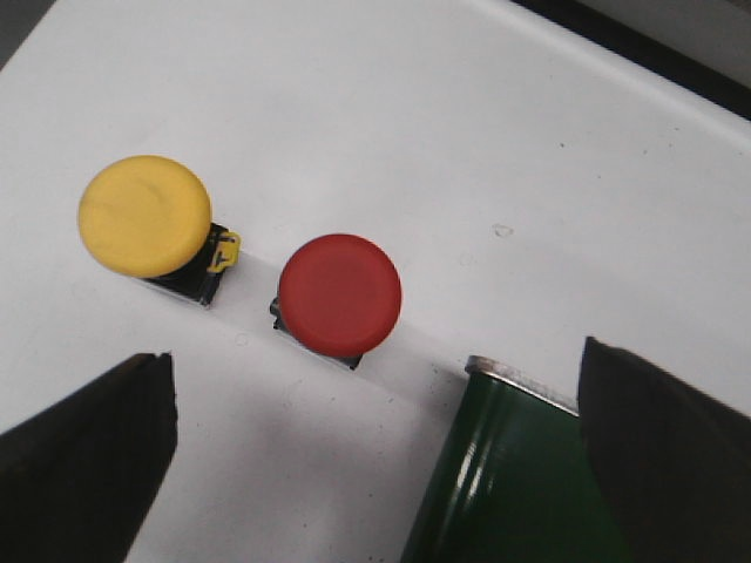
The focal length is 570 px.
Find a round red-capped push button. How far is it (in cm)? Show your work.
Location: (340, 287)
Edge pixels: (339, 233), (339, 357)
Apparent size = 357 - 233 = 124 px
Real size ~ 3.8 cm
Depth = focal length * real size / apparent size = 570 * 3.8 / 124 = 17.5 cm
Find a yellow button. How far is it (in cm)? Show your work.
Location: (144, 211)
Edge pixels: (144, 156), (144, 277)
Apparent size = 277 - 156 = 121 px
Real size ~ 3.8 cm
Depth = focal length * real size / apparent size = 570 * 3.8 / 121 = 17.9 cm
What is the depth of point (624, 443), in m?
0.090
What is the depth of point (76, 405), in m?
0.076
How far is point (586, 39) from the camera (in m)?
0.304
